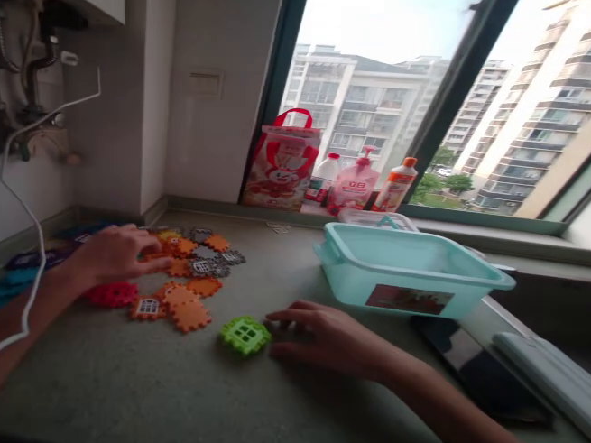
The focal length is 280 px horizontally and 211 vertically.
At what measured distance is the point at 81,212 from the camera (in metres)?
0.554

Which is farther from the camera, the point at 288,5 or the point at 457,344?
the point at 288,5

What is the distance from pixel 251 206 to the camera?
79.6cm

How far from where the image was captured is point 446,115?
0.826 meters

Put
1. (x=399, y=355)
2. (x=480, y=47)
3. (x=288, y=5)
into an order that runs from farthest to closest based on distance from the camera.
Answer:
(x=480, y=47) → (x=288, y=5) → (x=399, y=355)

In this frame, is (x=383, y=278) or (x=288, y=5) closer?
(x=383, y=278)

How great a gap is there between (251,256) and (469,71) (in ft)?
2.518

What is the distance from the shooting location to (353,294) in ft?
1.750

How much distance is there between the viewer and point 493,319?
580 mm

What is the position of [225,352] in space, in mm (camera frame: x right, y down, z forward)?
(-93, 222, 383)

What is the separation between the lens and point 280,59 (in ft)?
2.160

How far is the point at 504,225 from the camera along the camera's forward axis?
1042mm

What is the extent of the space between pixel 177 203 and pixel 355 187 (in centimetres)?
49.6

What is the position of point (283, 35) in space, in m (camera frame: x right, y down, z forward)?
(-0.019, -0.592, 0.622)

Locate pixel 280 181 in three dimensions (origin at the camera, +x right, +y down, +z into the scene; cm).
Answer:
(-3.8, -13.6, 73.8)

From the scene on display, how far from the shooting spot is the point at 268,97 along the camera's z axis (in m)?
0.709

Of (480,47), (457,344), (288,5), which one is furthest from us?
(480,47)

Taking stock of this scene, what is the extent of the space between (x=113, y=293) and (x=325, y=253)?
0.369 metres

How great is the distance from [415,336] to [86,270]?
0.486 m

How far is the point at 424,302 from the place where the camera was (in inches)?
21.76

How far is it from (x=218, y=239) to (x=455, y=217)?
73.0 cm

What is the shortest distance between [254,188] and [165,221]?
263 millimetres
